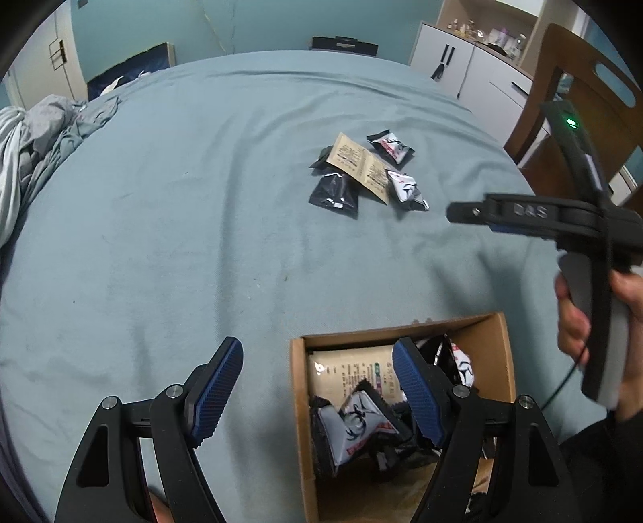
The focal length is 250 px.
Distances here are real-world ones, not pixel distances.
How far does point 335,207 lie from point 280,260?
0.092m

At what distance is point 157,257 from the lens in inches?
8.91

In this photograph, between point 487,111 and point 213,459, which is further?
point 487,111

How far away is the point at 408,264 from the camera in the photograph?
26.0cm

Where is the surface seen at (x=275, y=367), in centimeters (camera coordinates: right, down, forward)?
(-3.8, 7.9, 20.0)

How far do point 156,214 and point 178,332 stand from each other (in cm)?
15.2

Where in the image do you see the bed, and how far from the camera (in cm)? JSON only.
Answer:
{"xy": [161, 225], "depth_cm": 24.3}

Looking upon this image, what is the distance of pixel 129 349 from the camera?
0.595 ft

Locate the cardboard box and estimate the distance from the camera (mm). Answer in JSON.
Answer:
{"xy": [488, 338], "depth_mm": 174}

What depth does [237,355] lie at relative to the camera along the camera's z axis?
0.346 ft

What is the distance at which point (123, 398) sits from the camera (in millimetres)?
159

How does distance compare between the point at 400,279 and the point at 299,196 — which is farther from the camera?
the point at 299,196

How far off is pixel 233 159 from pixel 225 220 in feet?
0.355

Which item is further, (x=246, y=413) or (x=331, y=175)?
(x=331, y=175)

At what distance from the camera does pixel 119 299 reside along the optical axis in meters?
0.200

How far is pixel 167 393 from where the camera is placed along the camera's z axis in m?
0.069

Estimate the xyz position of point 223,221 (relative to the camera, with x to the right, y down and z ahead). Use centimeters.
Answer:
(-10.5, -5.8, 25.4)

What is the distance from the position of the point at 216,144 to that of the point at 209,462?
0.395m

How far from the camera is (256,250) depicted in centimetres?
24.5
